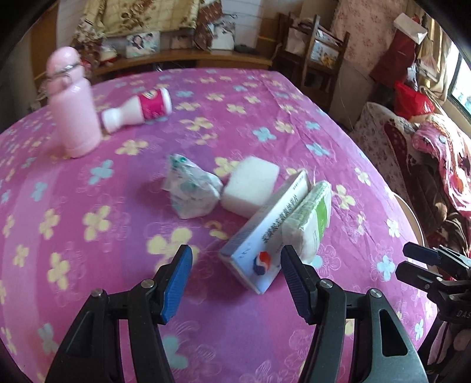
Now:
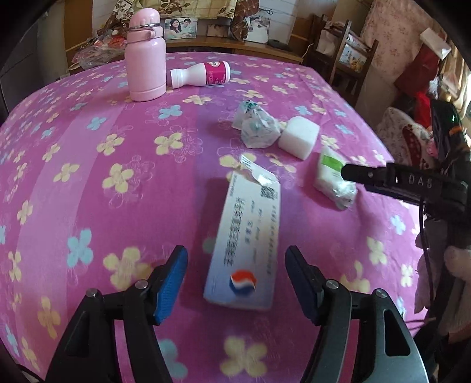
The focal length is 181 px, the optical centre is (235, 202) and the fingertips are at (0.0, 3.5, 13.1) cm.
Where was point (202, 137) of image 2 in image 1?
[130, 210]
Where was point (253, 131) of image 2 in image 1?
[188, 193]
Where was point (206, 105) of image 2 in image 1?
[140, 155]
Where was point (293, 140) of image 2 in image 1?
[239, 203]
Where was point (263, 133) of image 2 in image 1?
[201, 194]
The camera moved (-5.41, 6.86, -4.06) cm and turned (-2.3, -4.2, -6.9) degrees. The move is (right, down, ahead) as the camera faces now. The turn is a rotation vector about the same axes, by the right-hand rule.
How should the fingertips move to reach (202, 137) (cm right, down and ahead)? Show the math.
In image 1: (130, 210)
Lens distortion: too large to triangulate
Depth by eye: about 20.8 cm
Right of the camera: about -4.0 cm
Down from the camera: about -7.9 cm
From the fingertips = (right, down, depth) - fingertips = (-4.0, -7.9, 20.8) - (0.0, 3.5, 13.1) = (-4.0, -11.4, 7.7) cm
Would closing now pinch that exact spot? no
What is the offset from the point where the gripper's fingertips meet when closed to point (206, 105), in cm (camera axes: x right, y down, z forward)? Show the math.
In image 1: (140, 155)
Lens distortion: too large to triangulate
Depth by eye: about 25.2 cm
Right of the camera: about -4.4 cm
Down from the camera: about -15.1 cm
From the fingertips = (right, down, depth) - fingertips = (-4.4, -15.1, 25.2) - (0.0, 3.5, 13.1) = (-4.4, -18.6, 12.1) cm
Would closing now pinch that exact spot? no
